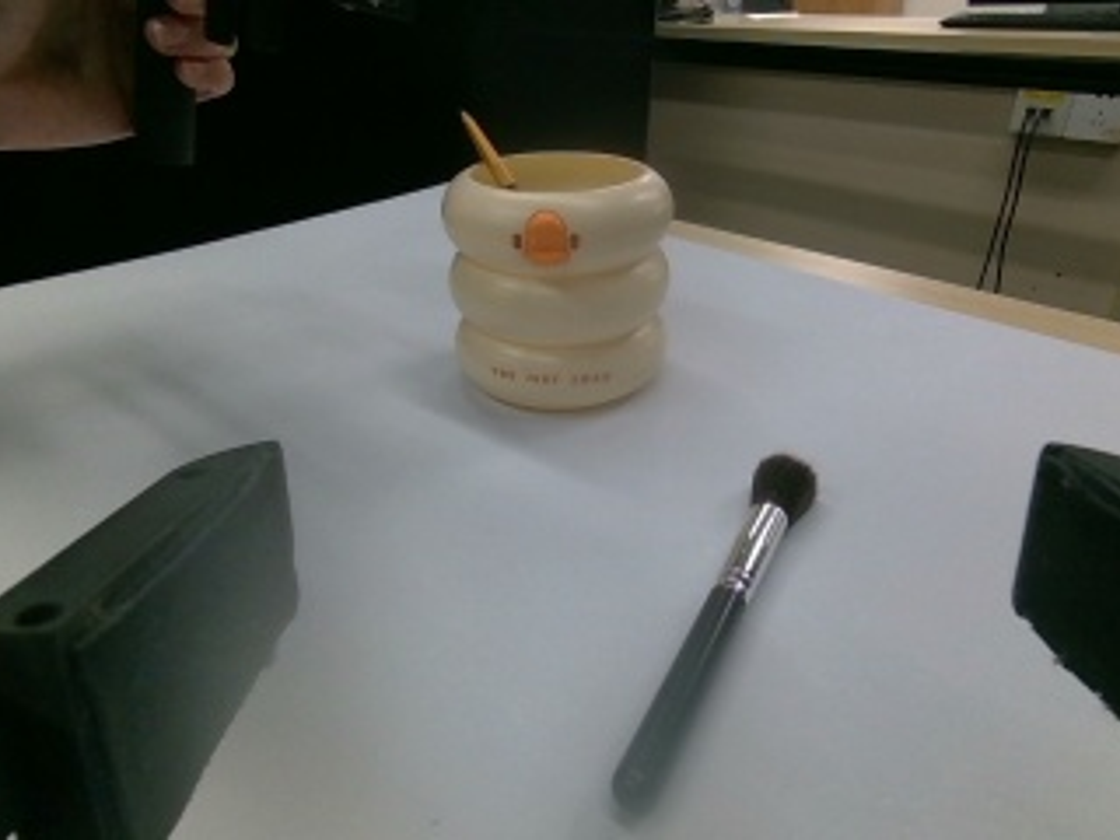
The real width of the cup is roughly 3.7 inches.
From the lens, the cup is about 12.1 inches away.
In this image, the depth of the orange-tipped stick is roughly 13.9 inches.
